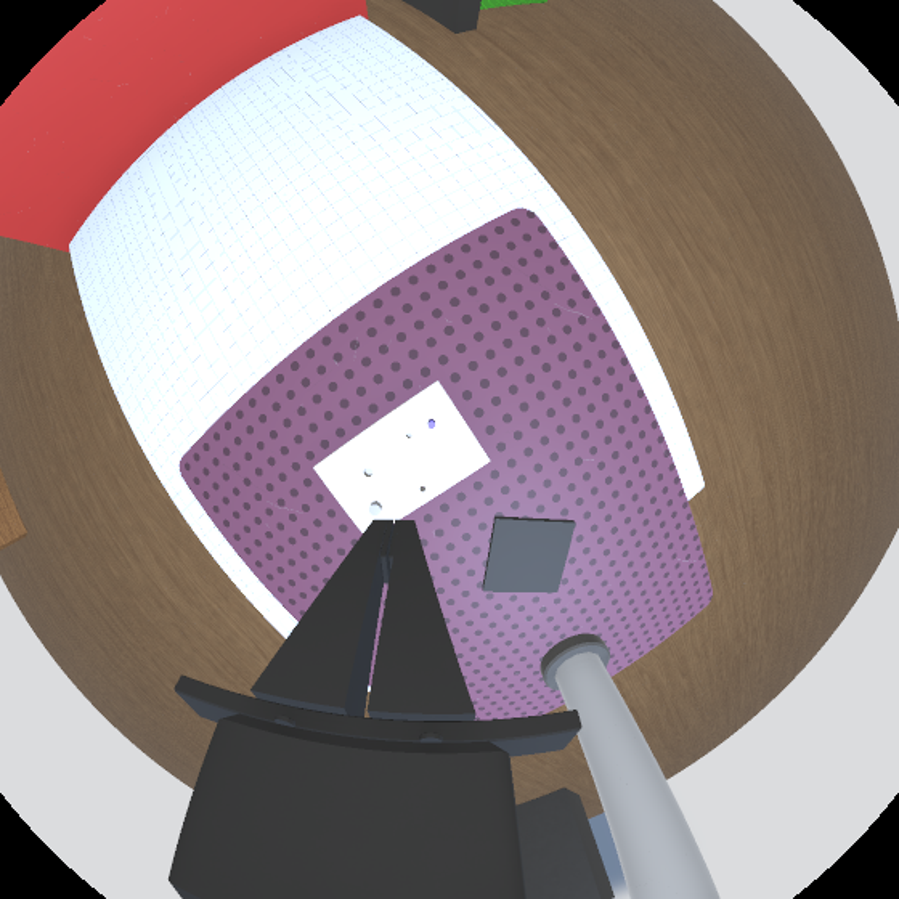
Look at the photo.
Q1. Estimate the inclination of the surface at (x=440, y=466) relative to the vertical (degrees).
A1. 90°

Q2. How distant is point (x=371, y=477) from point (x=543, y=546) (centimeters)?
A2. 17.8 centimetres

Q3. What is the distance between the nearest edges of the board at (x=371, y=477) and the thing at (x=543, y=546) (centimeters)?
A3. 5.2 centimetres

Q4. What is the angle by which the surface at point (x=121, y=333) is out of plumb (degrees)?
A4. 90°

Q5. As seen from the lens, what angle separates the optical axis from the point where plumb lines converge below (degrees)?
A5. 12°

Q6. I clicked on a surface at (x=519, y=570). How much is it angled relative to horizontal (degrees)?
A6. 0°

